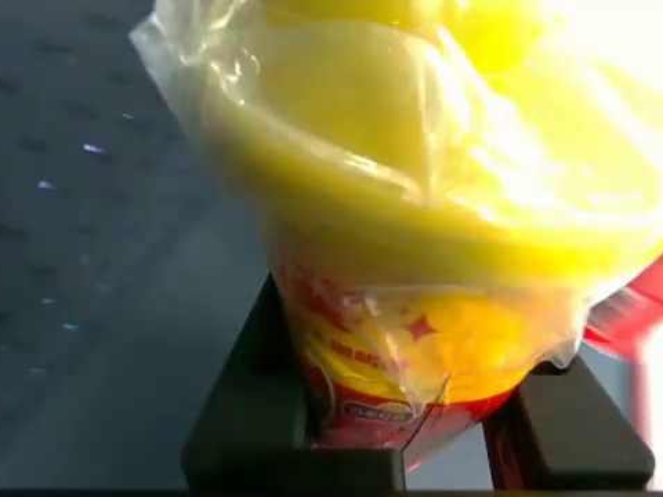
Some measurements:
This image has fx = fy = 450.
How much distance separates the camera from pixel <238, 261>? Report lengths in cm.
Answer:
roughly 26.9 centimeters
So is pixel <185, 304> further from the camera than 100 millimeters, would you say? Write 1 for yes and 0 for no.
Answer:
1
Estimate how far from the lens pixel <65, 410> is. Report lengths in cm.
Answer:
roughly 21.2 centimeters
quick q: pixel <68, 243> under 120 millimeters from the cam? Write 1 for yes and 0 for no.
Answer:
0
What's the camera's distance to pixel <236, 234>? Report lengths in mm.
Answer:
roughly 284 millimeters
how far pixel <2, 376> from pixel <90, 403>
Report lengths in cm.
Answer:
roughly 3.7 centimeters
